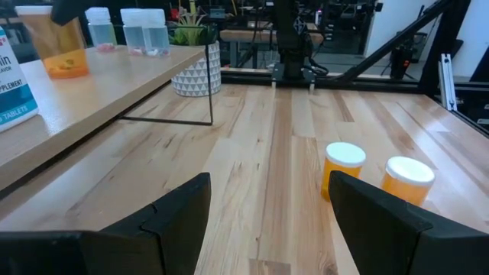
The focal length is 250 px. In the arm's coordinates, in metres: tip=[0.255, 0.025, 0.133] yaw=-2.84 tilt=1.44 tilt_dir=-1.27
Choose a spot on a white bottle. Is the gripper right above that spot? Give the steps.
White bottle: pixel (17, 101)
Spot straight below the gripper: below the picture
Offset right in the picture ≈ -0.162 m
Offset up in the picture ≈ 0.066 m
Picture right, in the arm's axes = (cos(yaw), sin(yaw)) = (cos(-2.84), sin(-2.84)) = (-0.955, -0.297)
Picture up, in the arm's axes = (-sin(yaw), cos(yaw)) = (0.297, -0.955)
Move = offset right × picture right + offset up × picture up = -0.162 × (-0.955, -0.297) + 0.066 × (0.297, -0.955) = (0.174, -0.015) m
New position = tip + move = (0.255, 0.025) + (0.174, -0.015) = (0.429, 0.010) m
Length of the move = √(0.174² + (-0.015)²) = 0.175 m
Lined up (within 0.02 m)? 0.175 ≥ 0.02, so no
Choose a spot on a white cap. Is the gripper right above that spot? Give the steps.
White cap: pixel (345, 153)
Spot straight below the gripper: below the picture
Offset right in the picture ≈ 0.105 m
Offset up in the picture ≈ 0.157 m
Picture right, in the arm's axes = (cos(yaw), sin(yaw)) = (cos(-2.84), sin(-2.84)) = (-0.955, -0.297)
Picture up, in the arm's axes = (-sin(yaw), cos(yaw)) = (0.297, -0.955)
Move = offset right × picture right + offset up × picture up = 0.105 × (-0.955, -0.297) + 0.157 × (0.297, -0.955) = (-0.054, -0.181) m
New position = tip + move = (0.255, 0.025) + (-0.054, -0.181) = (0.201, -0.156) m
Length of the move = √((-0.054)² + (-0.181)²) = 0.189 m
Lined up (within 0.02 m)? 0.189 ≥ 0.02, so no
